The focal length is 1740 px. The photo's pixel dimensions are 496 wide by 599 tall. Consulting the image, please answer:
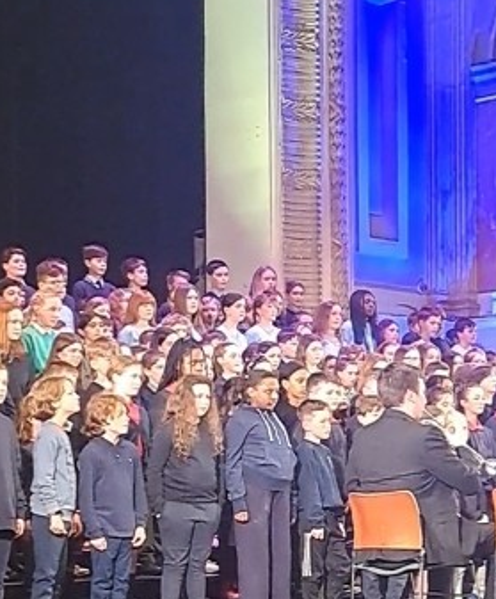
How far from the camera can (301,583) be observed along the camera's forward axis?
1010cm

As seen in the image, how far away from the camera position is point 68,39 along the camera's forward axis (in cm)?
1539

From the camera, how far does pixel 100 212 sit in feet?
50.8

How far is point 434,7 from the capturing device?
18392 millimetres

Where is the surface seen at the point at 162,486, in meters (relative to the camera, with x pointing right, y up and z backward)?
(-0.45, -0.99, -9.31)

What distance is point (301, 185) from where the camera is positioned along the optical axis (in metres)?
15.1

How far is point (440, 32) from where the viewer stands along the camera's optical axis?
18390 mm

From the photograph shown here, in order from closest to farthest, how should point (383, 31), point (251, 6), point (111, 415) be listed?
point (111, 415), point (251, 6), point (383, 31)

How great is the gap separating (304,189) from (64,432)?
654cm

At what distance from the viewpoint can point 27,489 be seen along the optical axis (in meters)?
9.18

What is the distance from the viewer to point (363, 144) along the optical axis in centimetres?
1746

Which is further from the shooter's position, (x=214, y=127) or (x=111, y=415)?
(x=214, y=127)

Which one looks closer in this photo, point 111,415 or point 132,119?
point 111,415

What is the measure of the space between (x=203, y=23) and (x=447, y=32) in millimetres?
3563

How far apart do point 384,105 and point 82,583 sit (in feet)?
29.9

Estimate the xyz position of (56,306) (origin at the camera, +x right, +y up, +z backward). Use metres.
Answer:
(-1.08, -0.04, -9.84)

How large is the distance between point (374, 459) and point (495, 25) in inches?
395

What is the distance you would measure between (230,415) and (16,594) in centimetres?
152

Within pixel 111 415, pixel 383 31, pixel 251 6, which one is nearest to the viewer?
pixel 111 415

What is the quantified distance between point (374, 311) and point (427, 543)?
513cm

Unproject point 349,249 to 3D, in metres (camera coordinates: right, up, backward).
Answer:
(0.90, 0.44, -15.46)

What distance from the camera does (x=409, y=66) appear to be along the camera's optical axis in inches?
716

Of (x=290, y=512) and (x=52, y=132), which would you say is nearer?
(x=290, y=512)
